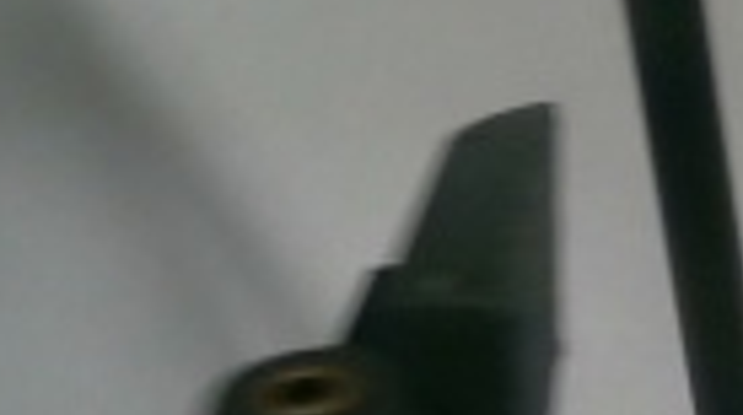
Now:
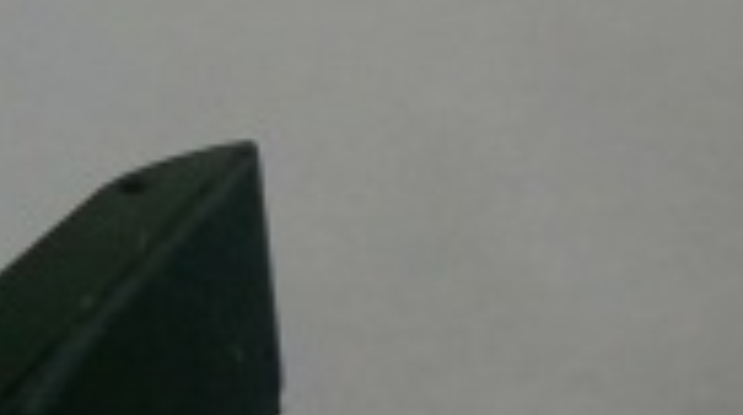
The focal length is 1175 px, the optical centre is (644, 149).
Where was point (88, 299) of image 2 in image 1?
on the gripper
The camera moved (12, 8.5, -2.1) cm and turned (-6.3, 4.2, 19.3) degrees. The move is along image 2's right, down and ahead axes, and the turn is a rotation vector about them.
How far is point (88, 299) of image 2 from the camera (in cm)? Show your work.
Match in image 1: it moves with the camera, so can't triangulate
Estimated depth ≈ 7.0 cm
